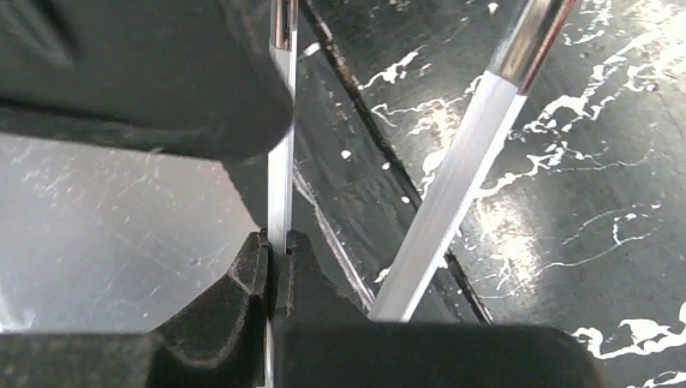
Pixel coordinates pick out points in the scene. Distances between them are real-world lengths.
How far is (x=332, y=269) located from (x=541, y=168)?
0.524 ft

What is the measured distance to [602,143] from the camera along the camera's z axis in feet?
1.014

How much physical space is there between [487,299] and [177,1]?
1.063 ft

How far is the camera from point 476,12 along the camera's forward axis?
12.54 inches

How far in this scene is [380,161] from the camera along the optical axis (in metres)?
0.362

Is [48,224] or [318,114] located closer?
[318,114]

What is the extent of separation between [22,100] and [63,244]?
50.6 cm

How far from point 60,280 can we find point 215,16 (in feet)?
1.742

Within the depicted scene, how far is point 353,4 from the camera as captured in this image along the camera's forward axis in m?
0.344

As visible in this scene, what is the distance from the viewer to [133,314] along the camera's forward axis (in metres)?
0.480

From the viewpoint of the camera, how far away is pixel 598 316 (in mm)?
330

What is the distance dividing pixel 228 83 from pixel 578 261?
30.6 cm

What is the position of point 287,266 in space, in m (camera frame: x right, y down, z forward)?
(-0.012, 0.015, 0.112)

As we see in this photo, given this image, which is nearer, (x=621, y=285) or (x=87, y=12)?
(x=87, y=12)

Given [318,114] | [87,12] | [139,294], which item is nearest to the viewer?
[87,12]

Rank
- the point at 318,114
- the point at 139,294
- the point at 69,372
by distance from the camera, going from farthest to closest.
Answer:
the point at 139,294 → the point at 318,114 → the point at 69,372

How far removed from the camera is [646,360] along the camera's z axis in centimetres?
32.5

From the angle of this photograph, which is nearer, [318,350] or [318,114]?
[318,350]

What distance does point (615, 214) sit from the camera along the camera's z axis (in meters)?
0.315

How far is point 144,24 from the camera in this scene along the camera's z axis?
0.210ft

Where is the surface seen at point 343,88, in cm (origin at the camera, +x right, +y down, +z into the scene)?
(-0.1, -7.4, 36.2)

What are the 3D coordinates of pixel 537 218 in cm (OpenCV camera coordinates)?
(11.9, 1.5, 33.1)

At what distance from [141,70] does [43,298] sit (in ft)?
1.833
